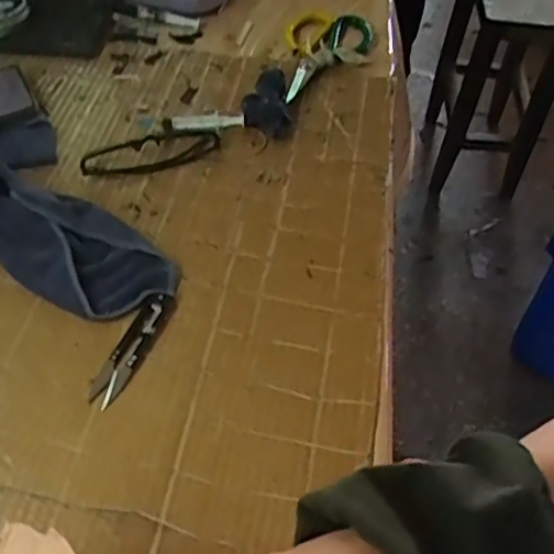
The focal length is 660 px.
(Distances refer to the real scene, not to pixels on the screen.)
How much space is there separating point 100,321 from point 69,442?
102 millimetres

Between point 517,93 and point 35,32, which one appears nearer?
point 35,32

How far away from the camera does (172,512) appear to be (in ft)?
1.46

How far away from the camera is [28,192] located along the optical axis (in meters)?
0.57

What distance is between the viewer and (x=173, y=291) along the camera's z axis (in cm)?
54.9

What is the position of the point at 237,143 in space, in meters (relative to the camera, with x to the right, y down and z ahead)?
(-0.039, -0.134, 0.669)

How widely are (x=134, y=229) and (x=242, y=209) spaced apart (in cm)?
10.0

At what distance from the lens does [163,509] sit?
446mm

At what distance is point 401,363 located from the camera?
141.5 cm

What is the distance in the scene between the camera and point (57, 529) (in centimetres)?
43.4

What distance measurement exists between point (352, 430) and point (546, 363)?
39.96 inches

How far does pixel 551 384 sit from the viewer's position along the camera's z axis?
55.02 inches

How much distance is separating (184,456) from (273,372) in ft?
0.31

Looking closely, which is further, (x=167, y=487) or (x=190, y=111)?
(x=190, y=111)

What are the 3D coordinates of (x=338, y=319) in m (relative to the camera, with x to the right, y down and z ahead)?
(0.050, 0.035, 0.549)

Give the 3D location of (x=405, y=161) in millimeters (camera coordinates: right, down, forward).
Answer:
(176, -159, 917)

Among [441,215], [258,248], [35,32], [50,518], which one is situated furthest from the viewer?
[441,215]

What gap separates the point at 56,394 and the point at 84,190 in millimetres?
207

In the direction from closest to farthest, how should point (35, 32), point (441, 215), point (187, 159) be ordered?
1. point (187, 159)
2. point (35, 32)
3. point (441, 215)

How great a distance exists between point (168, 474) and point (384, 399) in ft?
0.55

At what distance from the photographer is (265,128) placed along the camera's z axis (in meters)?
0.68

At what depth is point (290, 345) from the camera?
529mm

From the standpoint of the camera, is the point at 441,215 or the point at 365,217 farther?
the point at 441,215
